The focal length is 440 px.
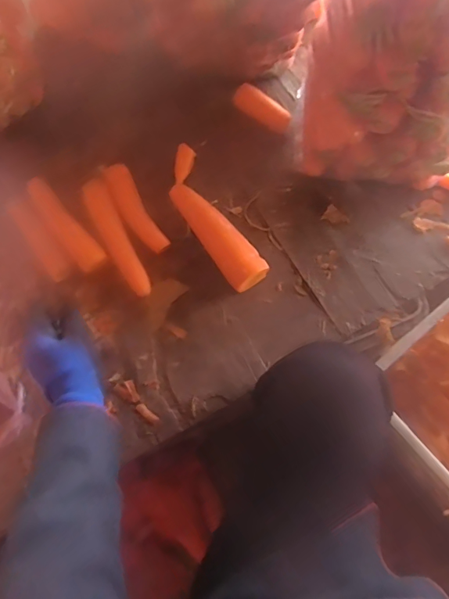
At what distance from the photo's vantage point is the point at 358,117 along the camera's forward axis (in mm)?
551

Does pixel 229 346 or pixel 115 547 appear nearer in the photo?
pixel 115 547

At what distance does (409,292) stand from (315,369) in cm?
23.8

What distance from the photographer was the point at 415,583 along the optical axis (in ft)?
1.343

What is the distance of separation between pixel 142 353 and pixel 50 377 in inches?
6.45

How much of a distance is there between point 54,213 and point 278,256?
1.104ft

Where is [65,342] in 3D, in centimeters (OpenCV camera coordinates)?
(-16.9, 4.6, 46.8)

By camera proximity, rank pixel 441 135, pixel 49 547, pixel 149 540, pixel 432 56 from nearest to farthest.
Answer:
pixel 49 547
pixel 432 56
pixel 441 135
pixel 149 540

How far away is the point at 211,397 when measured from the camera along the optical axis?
580 millimetres

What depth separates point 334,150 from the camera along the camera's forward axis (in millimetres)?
618

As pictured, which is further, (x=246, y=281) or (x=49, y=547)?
(x=246, y=281)

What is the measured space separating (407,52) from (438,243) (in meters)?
0.283

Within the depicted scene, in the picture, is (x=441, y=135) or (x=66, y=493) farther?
(x=441, y=135)

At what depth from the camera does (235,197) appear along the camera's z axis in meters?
0.680

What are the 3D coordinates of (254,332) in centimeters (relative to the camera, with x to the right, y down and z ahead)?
(4.2, 4.6, 60.9)

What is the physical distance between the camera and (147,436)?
56.7 cm

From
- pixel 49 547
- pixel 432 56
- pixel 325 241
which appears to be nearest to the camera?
pixel 49 547

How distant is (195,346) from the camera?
601mm

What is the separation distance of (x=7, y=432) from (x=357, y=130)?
59.7 cm

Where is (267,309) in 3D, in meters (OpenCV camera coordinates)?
(0.060, 0.014, 0.621)

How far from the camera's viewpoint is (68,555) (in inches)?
13.85

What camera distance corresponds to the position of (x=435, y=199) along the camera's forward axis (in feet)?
2.196

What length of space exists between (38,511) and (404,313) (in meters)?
0.514
